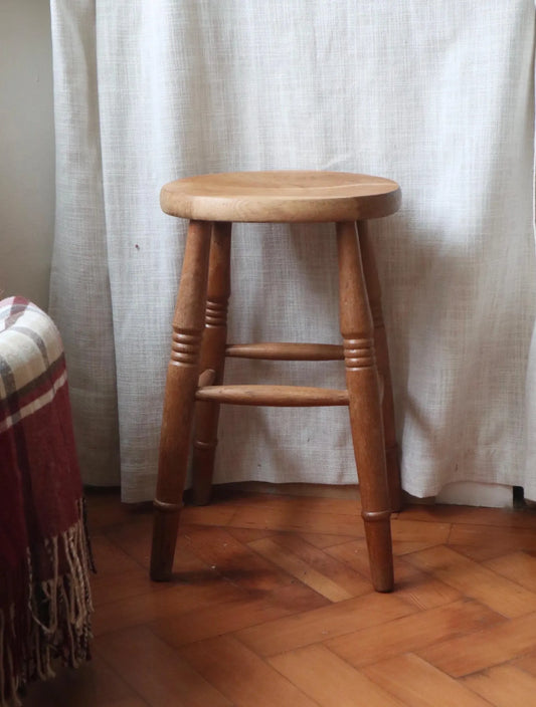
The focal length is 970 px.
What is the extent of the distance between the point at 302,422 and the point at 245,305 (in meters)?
0.20

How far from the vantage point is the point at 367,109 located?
51.6 inches

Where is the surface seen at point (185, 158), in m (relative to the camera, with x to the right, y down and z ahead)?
(-0.11, -0.27, 1.32)

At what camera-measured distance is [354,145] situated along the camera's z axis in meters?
1.33

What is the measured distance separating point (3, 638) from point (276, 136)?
2.60 ft

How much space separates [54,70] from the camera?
4.37 feet

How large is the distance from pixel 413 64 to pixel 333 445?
0.55 meters

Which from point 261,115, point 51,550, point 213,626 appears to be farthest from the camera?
point 261,115

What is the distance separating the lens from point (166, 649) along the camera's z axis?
107 cm

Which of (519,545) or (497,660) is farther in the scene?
(519,545)

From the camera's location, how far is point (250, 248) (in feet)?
4.55

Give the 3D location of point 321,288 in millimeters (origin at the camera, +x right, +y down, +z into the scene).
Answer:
(76, -93, 1389)

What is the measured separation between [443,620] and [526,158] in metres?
0.62

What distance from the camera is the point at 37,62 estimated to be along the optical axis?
140cm

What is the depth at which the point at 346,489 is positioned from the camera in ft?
4.82

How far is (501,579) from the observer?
121 cm

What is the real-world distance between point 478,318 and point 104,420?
1.87 ft

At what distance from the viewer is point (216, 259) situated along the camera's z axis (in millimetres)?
1312

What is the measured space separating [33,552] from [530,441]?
74 cm

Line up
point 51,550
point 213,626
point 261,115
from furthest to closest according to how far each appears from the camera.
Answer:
point 261,115 > point 213,626 > point 51,550

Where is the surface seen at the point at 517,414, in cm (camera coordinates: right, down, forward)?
(36, 9, 139)

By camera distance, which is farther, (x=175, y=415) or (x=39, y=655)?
(x=175, y=415)
